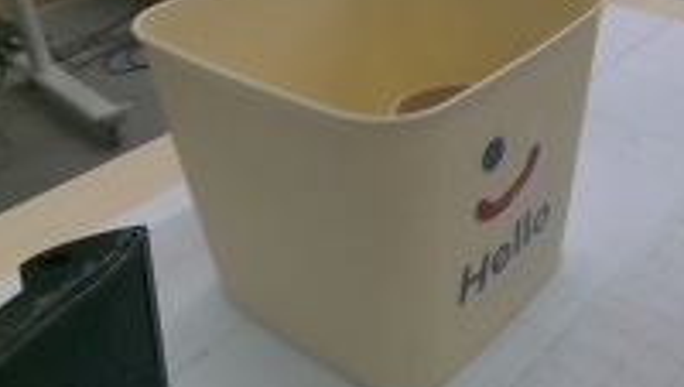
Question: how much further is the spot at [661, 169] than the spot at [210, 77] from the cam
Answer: 170 millimetres

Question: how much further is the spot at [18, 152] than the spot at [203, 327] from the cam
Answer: 1434 millimetres

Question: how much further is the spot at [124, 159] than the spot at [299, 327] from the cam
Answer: 200 millimetres

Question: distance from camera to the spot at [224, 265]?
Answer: 361 millimetres

